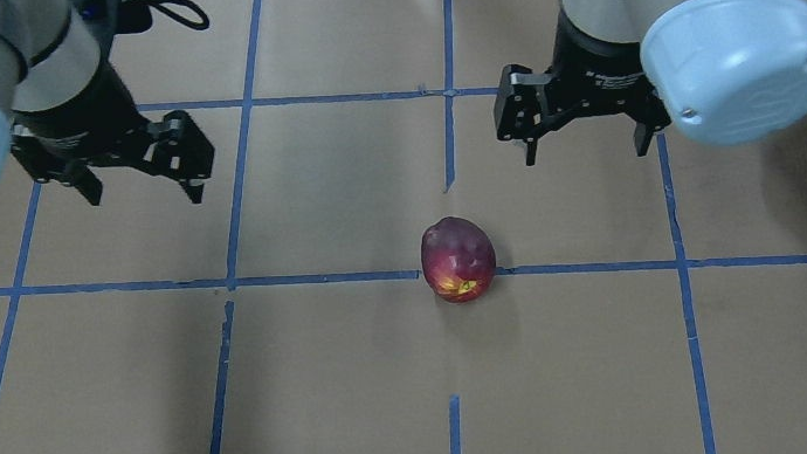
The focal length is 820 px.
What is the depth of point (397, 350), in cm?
85.2
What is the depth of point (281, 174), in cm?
94.7
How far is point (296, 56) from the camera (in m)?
1.018
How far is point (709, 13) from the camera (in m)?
0.356
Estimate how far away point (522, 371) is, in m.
0.831
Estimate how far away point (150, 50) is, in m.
1.036
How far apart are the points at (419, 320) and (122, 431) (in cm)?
32.3
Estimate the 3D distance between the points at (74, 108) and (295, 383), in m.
0.377
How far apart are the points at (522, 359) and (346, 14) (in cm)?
50.9
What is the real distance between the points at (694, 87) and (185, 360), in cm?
65.1
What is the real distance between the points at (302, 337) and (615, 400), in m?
0.330
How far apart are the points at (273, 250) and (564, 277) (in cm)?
32.1
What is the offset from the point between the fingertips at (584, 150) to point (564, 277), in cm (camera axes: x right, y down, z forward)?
1.4, 10.4, 19.0
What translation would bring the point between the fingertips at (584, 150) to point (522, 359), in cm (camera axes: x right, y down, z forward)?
-3.5, 18.9, 15.8
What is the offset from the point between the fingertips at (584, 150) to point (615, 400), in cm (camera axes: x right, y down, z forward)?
5.7, 22.8, 13.7
